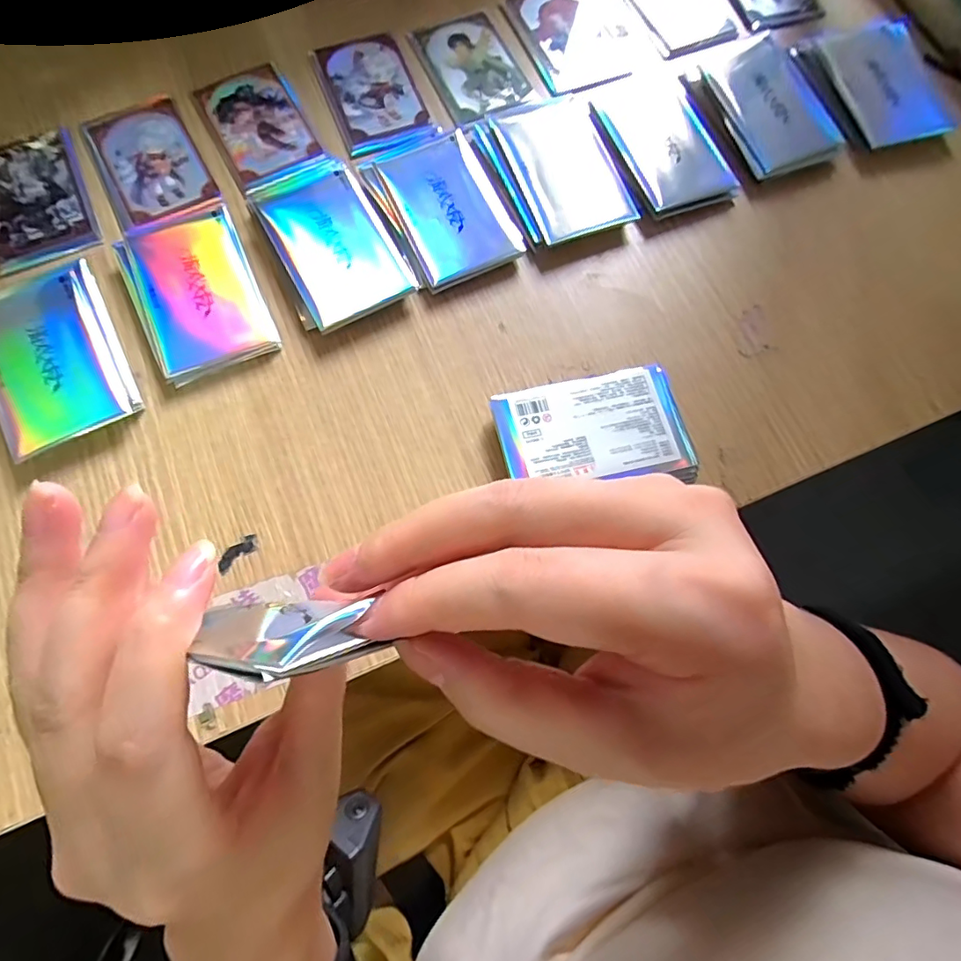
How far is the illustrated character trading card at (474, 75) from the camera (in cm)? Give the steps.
Endpoints: (450, 21), (498, 111)
True span ≈ 6.8 cm
Span in pixels = √((498 - 450)² + (111 - 21)²) = 102 px
Focal length ≈ 520 px
Depth = focal length × true span / span in pixels = 520 × 6.8 / 102 = 34.7 cm
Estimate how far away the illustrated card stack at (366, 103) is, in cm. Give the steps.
Endpoints: (351, 41), (394, 145)
True span ≈ 7.4 cm
Span in pixels = √((394 - 351)² + (145 - 41)²) = 113 px
Depth = focal length × true span / span in pixels = 520 × 7.4 / 113 = 34.1 cm
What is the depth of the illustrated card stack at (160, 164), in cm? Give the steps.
Endpoints: (129, 109), (172, 216)
True span ≈ 7.1 cm
Span in pixels = √((172 - 129)² + (216 - 109)²) = 115 px
Depth = focal length × true span / span in pixels = 520 × 7.1 / 115 = 32.1 cm
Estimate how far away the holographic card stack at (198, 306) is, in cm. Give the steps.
Endpoints: (168, 223), (225, 367)
True span ≈ 8.7 cm
Span in pixels = √((225 - 168)² + (367 - 223)²) = 155 px
Depth = focal length × true span / span in pixels = 520 × 8.7 / 155 = 29.2 cm
